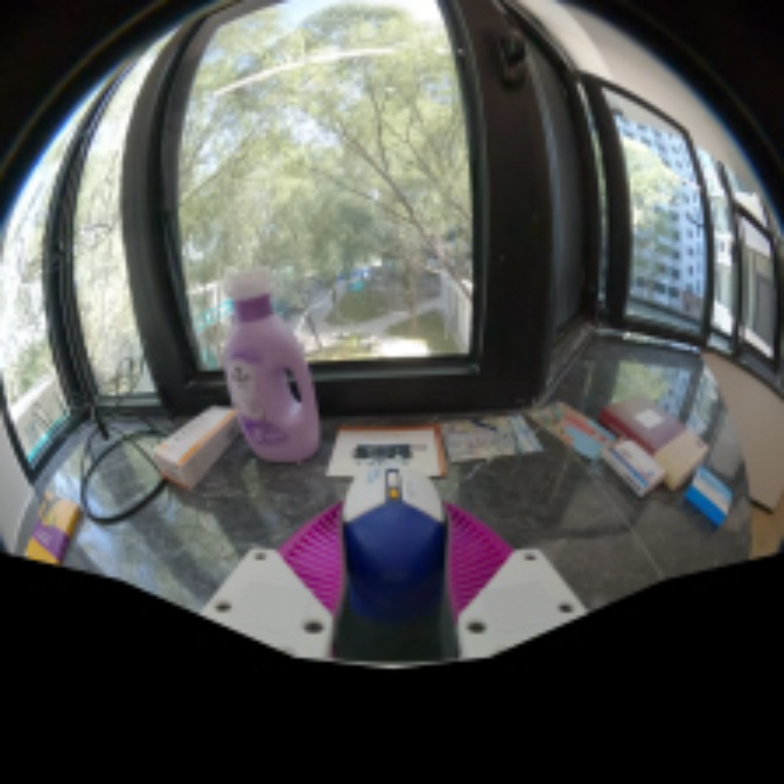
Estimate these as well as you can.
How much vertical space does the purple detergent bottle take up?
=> 258 mm
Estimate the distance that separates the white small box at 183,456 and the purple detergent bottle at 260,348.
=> 201 mm
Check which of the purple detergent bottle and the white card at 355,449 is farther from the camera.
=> The white card
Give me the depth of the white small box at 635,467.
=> 323 mm
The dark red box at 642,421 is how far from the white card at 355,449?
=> 494 mm
